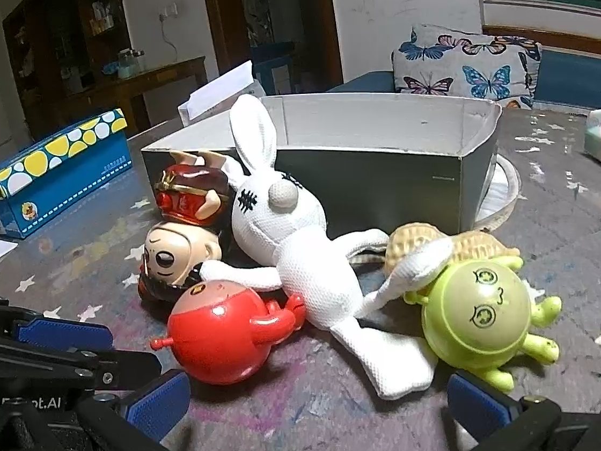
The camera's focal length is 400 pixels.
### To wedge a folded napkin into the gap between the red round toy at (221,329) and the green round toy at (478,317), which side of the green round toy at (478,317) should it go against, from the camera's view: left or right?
left

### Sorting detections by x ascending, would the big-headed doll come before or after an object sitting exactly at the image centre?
before

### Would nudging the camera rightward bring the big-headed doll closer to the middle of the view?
no

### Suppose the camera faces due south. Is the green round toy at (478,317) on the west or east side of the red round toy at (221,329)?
west

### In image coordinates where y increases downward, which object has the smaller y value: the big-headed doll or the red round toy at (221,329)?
the big-headed doll

